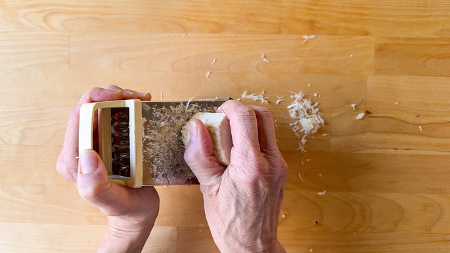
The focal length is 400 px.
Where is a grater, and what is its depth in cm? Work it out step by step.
Location: (142, 138)
Edges: (79, 137), (228, 99)
Apparent size = sqrt((228 - 79)^2 + (137 - 99)^2) = 154 px
Real size ≈ 19.8 cm
Distance from the camera = focal length * real size / apparent size = 400 * 19.8 / 154 = 51.4 cm
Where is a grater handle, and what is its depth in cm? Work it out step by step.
Location: (132, 131)
Edges: (94, 102), (142, 185)
Apparent size = sqrt((142 - 94)^2 + (185 - 102)^2) = 96 px
Real size ≈ 11.6 cm
Distance from the camera = focal length * real size / apparent size = 400 * 11.6 / 96 = 48.3 cm
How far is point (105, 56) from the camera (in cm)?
67.8
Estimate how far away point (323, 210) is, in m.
0.669
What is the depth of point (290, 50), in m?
0.676
